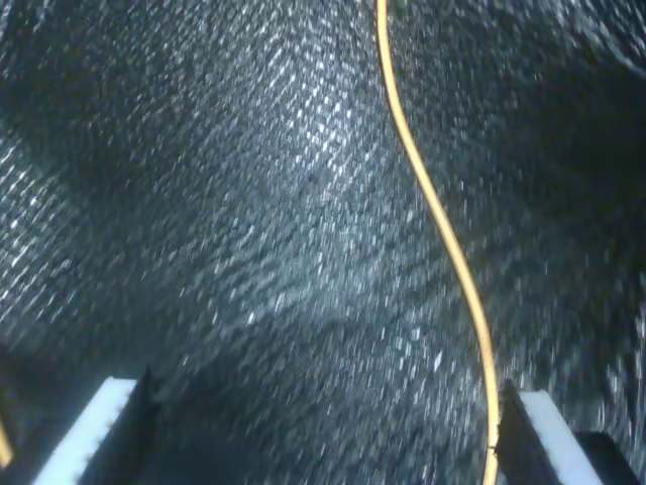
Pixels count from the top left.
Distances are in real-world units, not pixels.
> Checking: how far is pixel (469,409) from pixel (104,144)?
Roughly 0.288 m
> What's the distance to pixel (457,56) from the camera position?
Roughly 0.422 m
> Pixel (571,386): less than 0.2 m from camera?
No
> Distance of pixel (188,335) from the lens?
Roughly 0.383 m
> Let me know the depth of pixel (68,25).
Roughly 0.425 m
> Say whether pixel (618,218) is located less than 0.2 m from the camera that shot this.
No
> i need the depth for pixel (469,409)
Roughly 0.373 m
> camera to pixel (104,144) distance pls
Roughly 0.408 m
